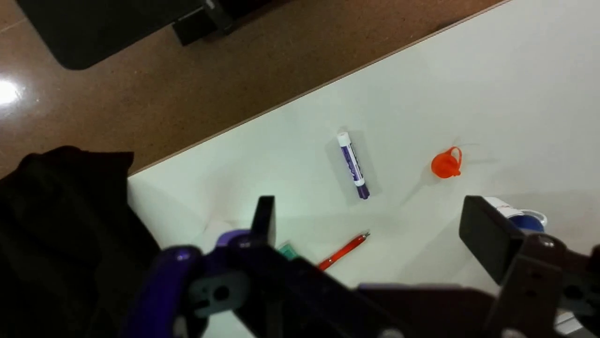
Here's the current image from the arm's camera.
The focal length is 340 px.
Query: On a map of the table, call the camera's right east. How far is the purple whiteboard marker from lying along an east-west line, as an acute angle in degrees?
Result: 68°
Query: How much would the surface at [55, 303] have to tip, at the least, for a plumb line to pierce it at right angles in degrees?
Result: 9°
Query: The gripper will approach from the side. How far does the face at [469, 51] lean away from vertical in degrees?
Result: 90°
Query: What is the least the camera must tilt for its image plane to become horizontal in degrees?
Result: 18°
